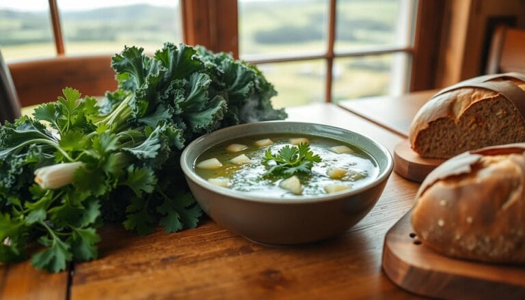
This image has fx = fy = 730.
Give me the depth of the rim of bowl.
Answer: Looking through the camera, the rim of bowl is about 64.5 centimetres away.
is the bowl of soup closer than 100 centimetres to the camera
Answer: yes
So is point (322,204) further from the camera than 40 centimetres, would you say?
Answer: yes
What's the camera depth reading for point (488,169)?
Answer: The range from the camera to point (488,169) is 63.7 centimetres.
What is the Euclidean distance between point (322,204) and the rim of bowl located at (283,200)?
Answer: Going straight from point (322,204) to the rim of bowl located at (283,200) covers 3.6 centimetres.
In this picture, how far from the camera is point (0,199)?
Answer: The depth at point (0,199) is 71.0 centimetres.
